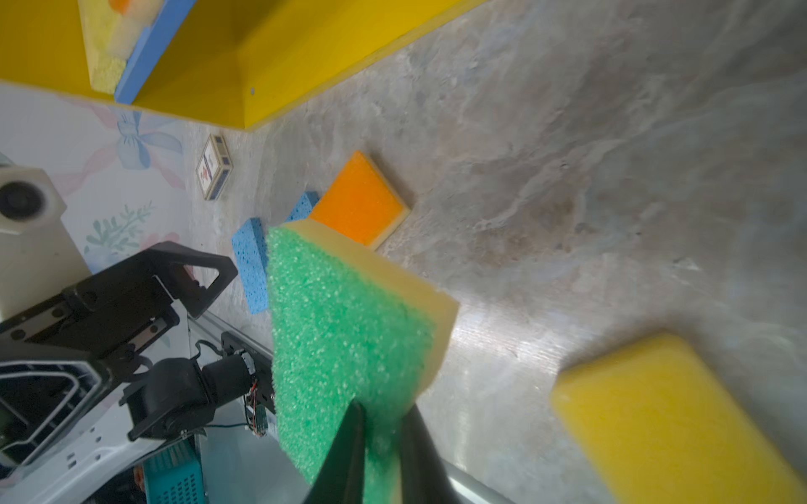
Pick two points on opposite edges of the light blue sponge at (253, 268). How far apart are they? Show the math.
Physical span ≈ 12.0 cm
Opposite edges: (244, 224), (263, 310)
Span in pixels = √((263 − 244)² + (310 − 224)²) = 88 px
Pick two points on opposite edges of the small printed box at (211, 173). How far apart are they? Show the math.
Physical span ≈ 9.7 cm
Opposite edges: (203, 197), (224, 141)
Span in pixels = √((224 − 203)² + (197 − 141)²) = 60 px
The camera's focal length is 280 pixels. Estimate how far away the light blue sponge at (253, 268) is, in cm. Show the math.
Distance from the camera = focal length × physical span / span in pixels = 280 × 12.0 / 88 = 38.2 cm
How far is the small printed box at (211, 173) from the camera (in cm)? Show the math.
Distance from the camera = focal length × physical span / span in pixels = 280 × 9.7 / 60 = 45.3 cm
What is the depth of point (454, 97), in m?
0.209
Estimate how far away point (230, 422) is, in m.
0.554
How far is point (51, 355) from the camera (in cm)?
13.0
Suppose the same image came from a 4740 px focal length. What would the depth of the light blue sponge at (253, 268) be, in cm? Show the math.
Distance from the camera = focal length × physical span / span in pixels = 4740 × 12.0 / 88 = 646.4 cm
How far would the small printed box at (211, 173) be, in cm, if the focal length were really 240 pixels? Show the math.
Distance from the camera = focal length × physical span / span in pixels = 240 × 9.7 / 60 = 38.8 cm
